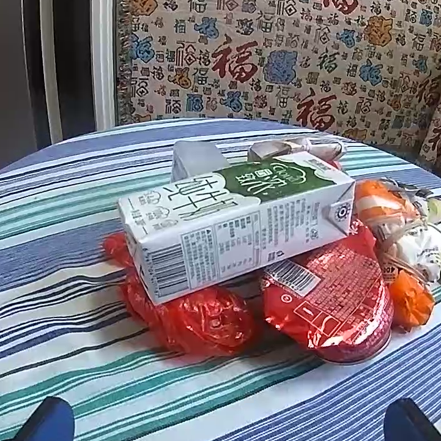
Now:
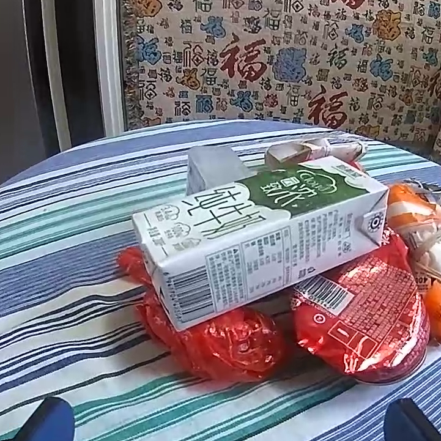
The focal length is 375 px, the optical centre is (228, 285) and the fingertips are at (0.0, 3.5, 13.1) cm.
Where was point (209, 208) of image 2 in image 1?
[187, 195]
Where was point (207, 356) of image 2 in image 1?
[181, 330]
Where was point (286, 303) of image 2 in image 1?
[257, 285]
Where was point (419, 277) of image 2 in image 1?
[386, 267]
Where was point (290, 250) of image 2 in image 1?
[259, 233]
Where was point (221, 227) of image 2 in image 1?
[197, 211]
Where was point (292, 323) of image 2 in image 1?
[262, 303]
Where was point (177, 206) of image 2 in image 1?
[158, 192]
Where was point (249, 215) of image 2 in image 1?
[223, 201]
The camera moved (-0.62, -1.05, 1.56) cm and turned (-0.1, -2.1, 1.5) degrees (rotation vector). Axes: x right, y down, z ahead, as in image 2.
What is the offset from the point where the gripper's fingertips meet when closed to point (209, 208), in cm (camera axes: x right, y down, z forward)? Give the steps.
Same point in image 1: (187, 195)
Lens distortion: too large to triangulate
Depth by eye ≈ 17.3 cm
Right of the camera = (x − centre x) × depth / focal length = (209 − 228) × 17.3 / 375 = -0.9 cm
Down from the camera = (y − centre y) × depth / focal length = (208 − 285) × 17.3 / 375 = -3.6 cm
From the fingertips = (right, down, depth) − fingertips = (-0.9, -3.6, 17.3) − (0.0, 3.5, 13.1) = (-0.9, -7.1, 4.2) cm
Between the fingers? no
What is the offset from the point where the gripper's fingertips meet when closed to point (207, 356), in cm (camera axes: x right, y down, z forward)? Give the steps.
Same point in image 1: (181, 330)
Lens distortion: small
Without the rotation = (181, 330) rotated by (0.1, 2.1, -1.5) degrees = (196, 330)
Shift in y = 330 − 356 = -26 px
Pixels from centre = 330 − 285 = 45 px
Depth = (focal length × move down − pixels from centre × move ahead) / shift = (375 × (-1.05) − 45 × 1.56) / (-26) = (-393.75 − 70.2) / (-26) = -463.95 / (-26) = 17.8 cm
Right of the camera = (x − centre x) × depth / focal length = (207 − 228) × 17.8 / 375 = -1.0 cm
Down from the camera = (y − centre y) × depth / focal length = (356 − 285) × 17.8 / 375 = 3.4 cm
From the fingertips = (right, down, depth) − fingertips = (-1.0, 3.4, 17.8) − (0.0, 3.5, 13.1) = (-1.0, -0.1, 4.7) cm
Between the fingers? no
